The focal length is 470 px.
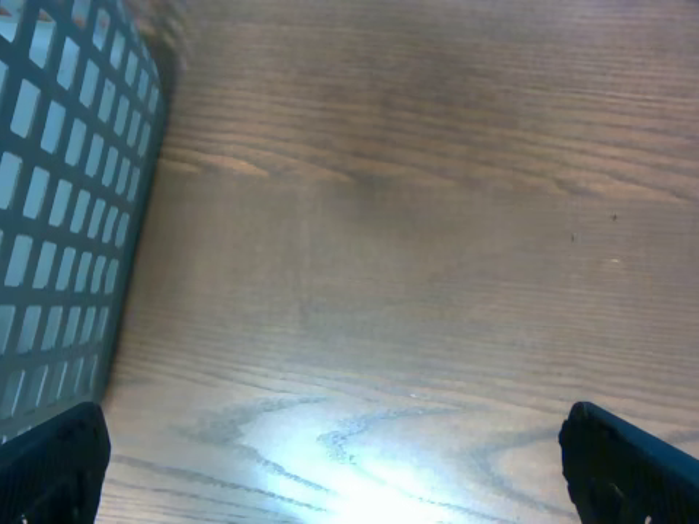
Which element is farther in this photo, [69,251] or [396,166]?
[396,166]

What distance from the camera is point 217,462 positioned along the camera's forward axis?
380mm

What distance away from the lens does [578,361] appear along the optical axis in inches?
15.00

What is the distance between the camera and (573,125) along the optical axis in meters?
0.405

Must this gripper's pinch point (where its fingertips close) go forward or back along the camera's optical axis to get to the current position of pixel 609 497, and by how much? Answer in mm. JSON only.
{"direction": "back", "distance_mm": 18}

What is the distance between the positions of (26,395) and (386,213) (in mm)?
282

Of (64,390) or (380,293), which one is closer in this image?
(64,390)

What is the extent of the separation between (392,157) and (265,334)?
18.3 centimetres

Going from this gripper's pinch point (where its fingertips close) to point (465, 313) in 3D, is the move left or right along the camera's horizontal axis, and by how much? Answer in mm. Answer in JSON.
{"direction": "right", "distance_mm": 98}

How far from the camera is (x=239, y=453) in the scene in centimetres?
38.0

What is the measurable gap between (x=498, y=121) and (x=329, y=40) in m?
0.165

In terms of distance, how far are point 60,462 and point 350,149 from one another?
0.357 metres

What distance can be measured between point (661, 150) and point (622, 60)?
0.085m

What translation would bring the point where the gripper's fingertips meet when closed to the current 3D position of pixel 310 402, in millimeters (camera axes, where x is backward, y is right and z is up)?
(-288, -27, -80)

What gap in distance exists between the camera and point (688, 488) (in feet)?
0.210

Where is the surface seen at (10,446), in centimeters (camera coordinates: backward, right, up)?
(-7.4, -5.5, -3.0)

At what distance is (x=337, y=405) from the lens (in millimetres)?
383

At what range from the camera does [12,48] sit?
0.663 ft

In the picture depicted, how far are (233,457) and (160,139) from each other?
279 millimetres

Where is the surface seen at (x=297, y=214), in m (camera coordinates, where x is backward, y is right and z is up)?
(-0.403, -0.045, 0.040)

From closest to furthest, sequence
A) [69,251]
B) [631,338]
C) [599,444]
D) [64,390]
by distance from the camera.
1. [599,444]
2. [69,251]
3. [64,390]
4. [631,338]

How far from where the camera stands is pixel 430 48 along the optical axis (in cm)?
41.8

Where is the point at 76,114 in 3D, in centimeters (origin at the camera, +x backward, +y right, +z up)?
(-26.1, -15.5, 8.4)

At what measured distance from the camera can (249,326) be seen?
393mm

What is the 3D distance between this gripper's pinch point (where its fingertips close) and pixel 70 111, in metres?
0.248

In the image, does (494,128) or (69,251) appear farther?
(494,128)

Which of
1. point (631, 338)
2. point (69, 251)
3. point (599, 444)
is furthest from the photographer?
point (631, 338)
